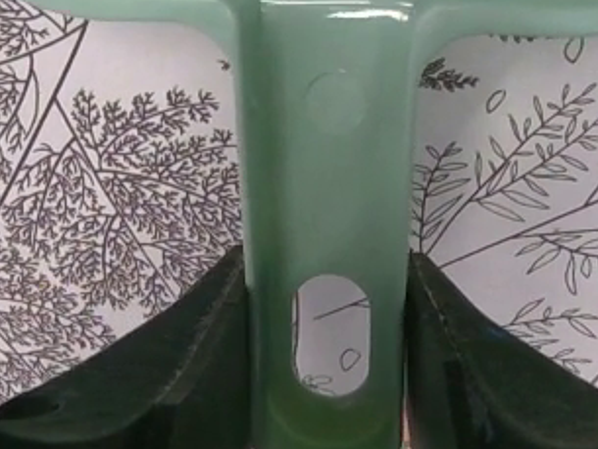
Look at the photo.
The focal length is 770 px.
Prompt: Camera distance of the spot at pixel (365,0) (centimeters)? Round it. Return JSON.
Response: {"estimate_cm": 11}

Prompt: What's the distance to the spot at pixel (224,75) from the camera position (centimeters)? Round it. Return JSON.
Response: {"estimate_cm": 15}

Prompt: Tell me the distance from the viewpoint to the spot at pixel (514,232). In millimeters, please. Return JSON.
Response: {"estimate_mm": 155}

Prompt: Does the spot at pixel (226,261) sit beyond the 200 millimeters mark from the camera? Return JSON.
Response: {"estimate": false}

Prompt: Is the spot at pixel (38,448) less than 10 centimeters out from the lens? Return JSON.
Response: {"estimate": true}

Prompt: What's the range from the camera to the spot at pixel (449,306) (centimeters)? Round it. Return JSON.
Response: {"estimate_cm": 11}

